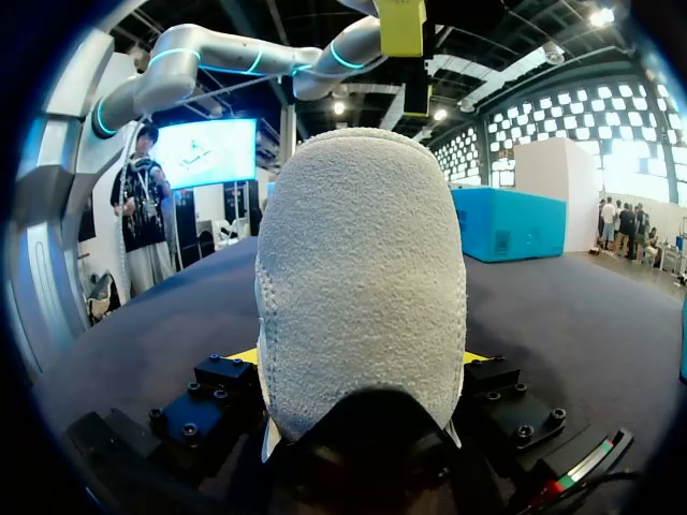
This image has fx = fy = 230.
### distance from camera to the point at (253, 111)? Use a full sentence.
In this image, the depth of the point at (253, 111) is roughly 418.8 centimeters.

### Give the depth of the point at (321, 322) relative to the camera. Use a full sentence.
Along the camera's viewing axis, the point at (321, 322) is 5.5 centimeters out.

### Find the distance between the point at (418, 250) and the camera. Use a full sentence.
In camera coordinates, the point at (418, 250) has a depth of 6.0 centimeters.

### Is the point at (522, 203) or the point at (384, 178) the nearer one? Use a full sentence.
Measured from the camera, the closer of the point at (522, 203) and the point at (384, 178) is the point at (384, 178).

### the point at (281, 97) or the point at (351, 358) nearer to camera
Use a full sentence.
Of the point at (351, 358) and the point at (281, 97), the one nearer the lens is the point at (351, 358).

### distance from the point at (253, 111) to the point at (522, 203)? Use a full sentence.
Measured point to point, the point at (253, 111) and the point at (522, 203) are 602.6 centimeters apart.

